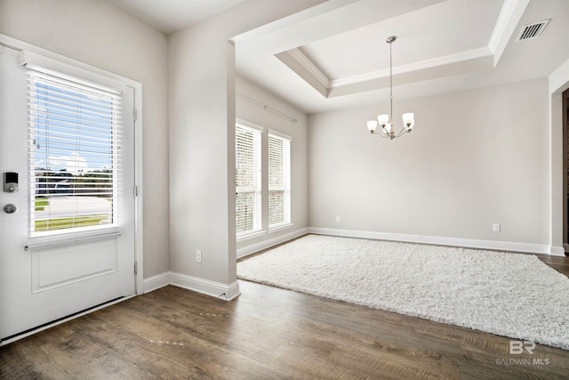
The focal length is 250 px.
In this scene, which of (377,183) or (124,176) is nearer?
(124,176)

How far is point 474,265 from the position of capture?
134 inches

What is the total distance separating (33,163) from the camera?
1.93 meters

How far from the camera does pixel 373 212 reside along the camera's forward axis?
5.34m

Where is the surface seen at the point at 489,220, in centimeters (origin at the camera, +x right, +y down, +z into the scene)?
(360, 53, 441)

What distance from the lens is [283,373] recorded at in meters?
1.50

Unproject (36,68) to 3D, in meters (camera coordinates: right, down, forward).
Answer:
(-1.92, -0.94, 1.94)

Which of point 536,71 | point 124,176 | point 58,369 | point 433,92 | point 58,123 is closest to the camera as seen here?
point 58,369

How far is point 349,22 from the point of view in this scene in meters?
2.41

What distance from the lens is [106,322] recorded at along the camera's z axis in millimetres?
2080

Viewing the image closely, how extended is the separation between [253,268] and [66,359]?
2031 mm

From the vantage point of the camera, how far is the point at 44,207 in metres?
2.00

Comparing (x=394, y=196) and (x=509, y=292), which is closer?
(x=509, y=292)

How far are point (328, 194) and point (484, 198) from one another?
2.89m

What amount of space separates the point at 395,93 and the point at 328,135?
5.39ft

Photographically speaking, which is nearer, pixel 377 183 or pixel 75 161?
pixel 75 161

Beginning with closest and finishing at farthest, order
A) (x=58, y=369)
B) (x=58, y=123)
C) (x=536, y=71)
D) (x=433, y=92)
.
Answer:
(x=58, y=369) < (x=58, y=123) < (x=536, y=71) < (x=433, y=92)

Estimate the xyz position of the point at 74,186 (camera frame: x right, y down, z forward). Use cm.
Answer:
(-180, -3, 215)

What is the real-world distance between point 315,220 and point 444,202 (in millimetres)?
2671

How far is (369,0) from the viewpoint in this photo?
208cm

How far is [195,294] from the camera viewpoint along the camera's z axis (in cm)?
264

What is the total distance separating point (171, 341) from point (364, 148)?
4834 millimetres

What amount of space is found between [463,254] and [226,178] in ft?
12.6
